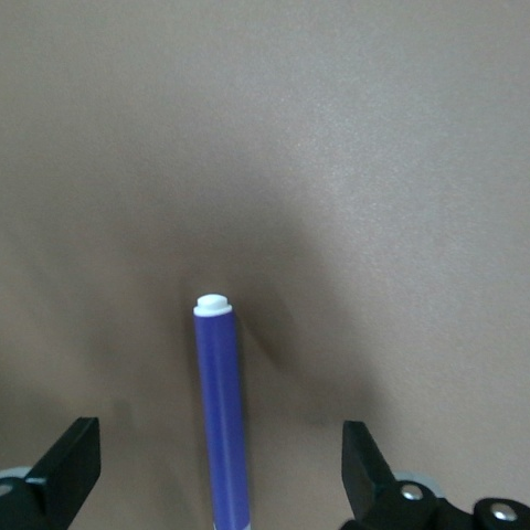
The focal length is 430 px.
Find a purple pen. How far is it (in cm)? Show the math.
Pixel: (214, 319)
Endpoints: (204, 413), (241, 410)
Apparent span = sqrt((241 - 204)^2 + (413 - 410)^2) = 37 px
Physical span: about 1.5 cm
Distance from the camera = focal length * physical span / apparent span = 430 * 1.5 / 37 = 17.4 cm
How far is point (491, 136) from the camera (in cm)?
15.2
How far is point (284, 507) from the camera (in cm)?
18.0
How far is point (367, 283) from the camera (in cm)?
16.4
